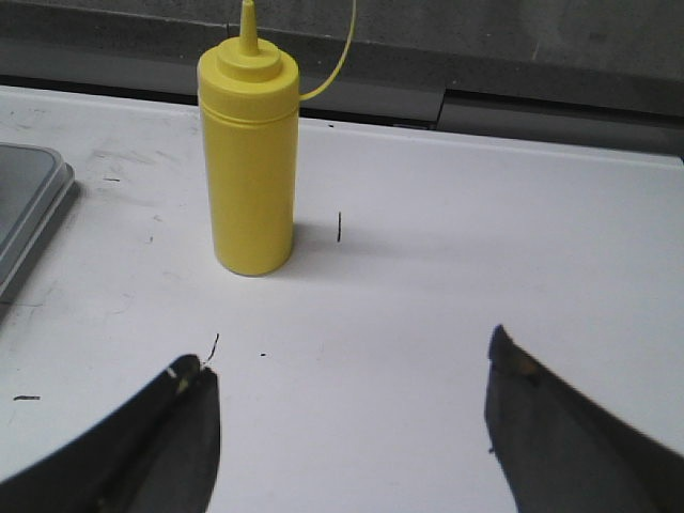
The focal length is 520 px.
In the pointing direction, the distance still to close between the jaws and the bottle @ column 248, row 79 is 22cm.
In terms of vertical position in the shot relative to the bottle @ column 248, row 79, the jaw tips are further down.
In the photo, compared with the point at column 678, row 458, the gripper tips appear higher.
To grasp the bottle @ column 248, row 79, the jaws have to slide left.
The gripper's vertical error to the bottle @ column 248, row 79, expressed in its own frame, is 5cm up.
